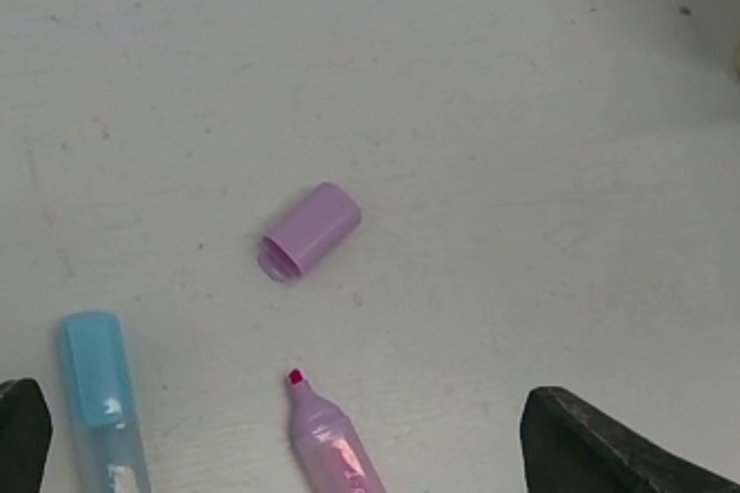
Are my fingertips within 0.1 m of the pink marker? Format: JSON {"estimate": false}
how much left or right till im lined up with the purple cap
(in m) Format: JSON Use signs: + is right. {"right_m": 0.010}
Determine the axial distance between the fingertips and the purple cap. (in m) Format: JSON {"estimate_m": 0.176}
